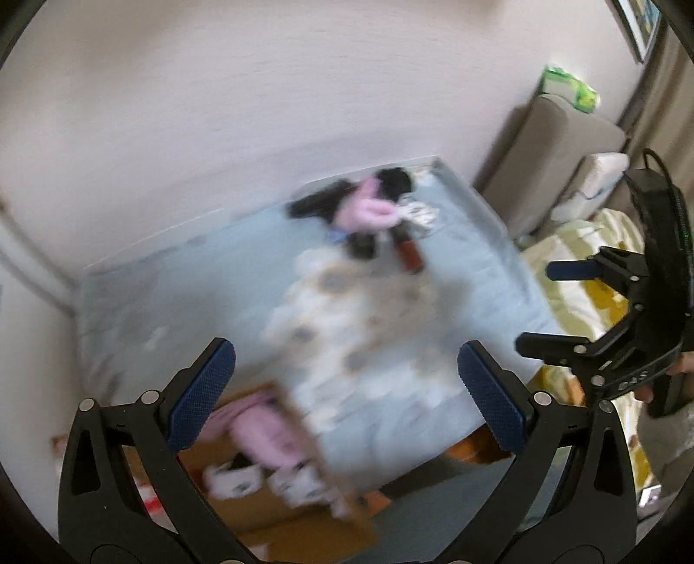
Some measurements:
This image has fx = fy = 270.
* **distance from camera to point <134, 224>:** 27.7 cm
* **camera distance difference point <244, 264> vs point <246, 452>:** 11.5 cm
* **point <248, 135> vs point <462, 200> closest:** Point <248, 135>
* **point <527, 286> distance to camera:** 36.0 cm
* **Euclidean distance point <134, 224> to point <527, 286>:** 59.7 cm
